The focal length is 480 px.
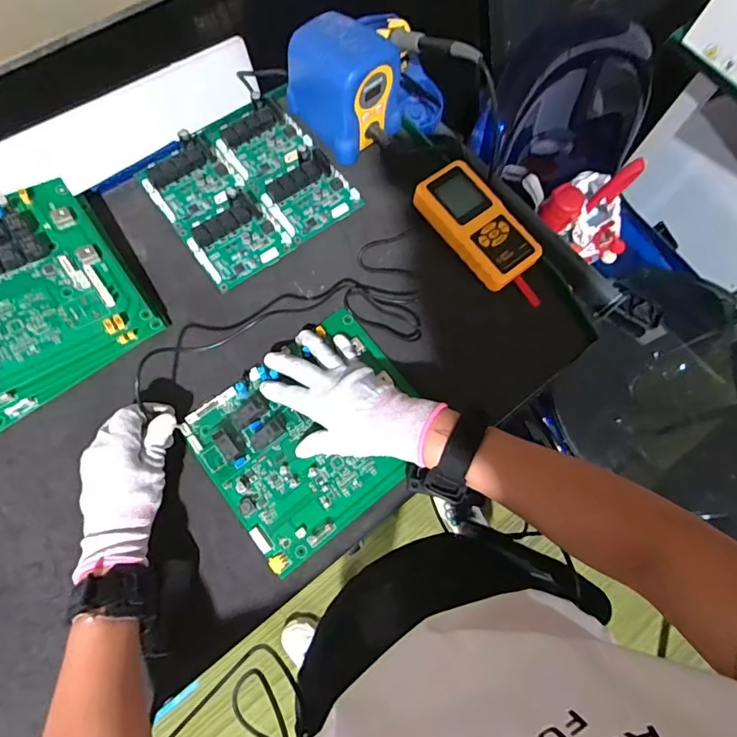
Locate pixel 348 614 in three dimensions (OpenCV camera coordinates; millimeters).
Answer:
(-17, 213, 415)

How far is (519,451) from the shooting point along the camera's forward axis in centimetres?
36.1

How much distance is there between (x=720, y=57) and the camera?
0.739 m

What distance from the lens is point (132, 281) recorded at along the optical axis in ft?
1.545

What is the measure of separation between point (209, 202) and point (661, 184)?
3.450 ft

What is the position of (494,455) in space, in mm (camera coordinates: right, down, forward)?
(95, 65, 359)

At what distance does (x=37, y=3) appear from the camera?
715 millimetres

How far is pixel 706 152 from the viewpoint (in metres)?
0.954

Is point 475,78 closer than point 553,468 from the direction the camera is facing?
No

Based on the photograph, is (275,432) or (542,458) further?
(275,432)

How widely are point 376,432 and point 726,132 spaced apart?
3.103 ft

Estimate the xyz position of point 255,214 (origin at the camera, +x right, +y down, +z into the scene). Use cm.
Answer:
(-12.3, -16.9, 52.2)

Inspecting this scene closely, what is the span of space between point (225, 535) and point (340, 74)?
446 mm

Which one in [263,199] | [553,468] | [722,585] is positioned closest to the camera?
[722,585]

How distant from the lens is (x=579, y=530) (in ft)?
1.097

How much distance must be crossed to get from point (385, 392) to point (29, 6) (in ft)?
2.711

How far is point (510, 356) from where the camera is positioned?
1.807ft

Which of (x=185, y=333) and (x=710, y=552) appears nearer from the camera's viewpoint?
(x=710, y=552)

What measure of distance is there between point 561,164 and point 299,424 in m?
0.828

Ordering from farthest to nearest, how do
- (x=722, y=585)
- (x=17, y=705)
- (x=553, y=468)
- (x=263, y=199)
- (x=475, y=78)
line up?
1. (x=475, y=78)
2. (x=263, y=199)
3. (x=17, y=705)
4. (x=553, y=468)
5. (x=722, y=585)

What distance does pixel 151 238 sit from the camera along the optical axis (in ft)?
1.690

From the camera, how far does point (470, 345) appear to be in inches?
22.34

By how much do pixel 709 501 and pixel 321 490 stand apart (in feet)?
2.904
